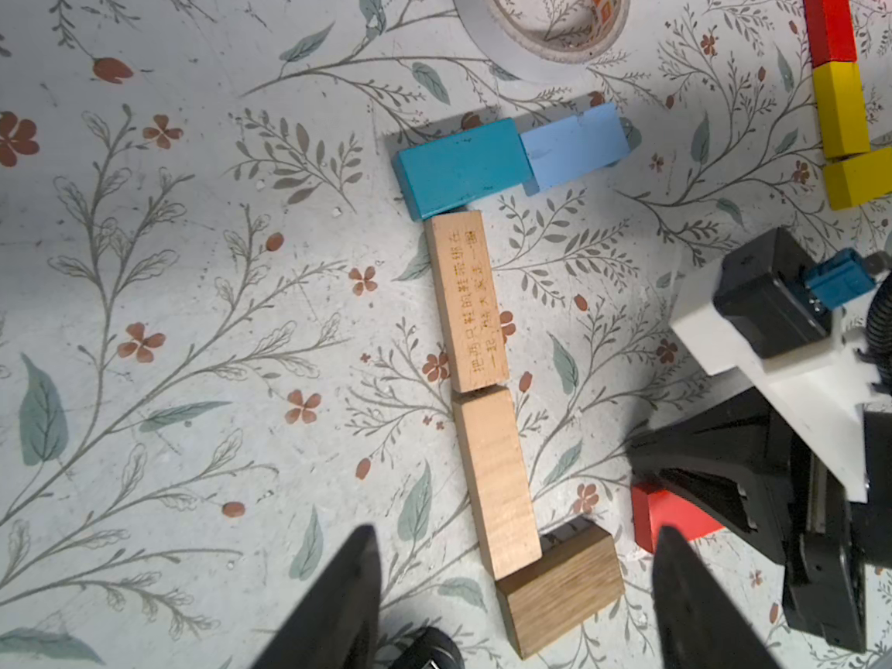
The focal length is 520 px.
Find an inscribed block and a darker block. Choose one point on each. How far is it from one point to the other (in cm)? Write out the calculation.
Inscribed block: pixel (468, 301), depth ≈ 23.3 cm
Darker block: pixel (564, 587), depth ≈ 24.0 cm
Difference in the image plane ≈ 13.1 cm
Depth difference = 24.0 - 23.3 = 0.7 cm
Distance = sqrt(difference in the image plane^2 + depth difference^2) = sqrt(13.1^2 + 0.7^2) = 13.1 cm
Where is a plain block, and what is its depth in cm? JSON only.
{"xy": [495, 485], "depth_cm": 23.2}
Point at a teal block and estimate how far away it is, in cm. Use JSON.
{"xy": [463, 173], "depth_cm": 23.5}
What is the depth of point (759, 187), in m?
0.34
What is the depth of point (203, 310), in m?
0.20
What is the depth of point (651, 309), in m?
0.29
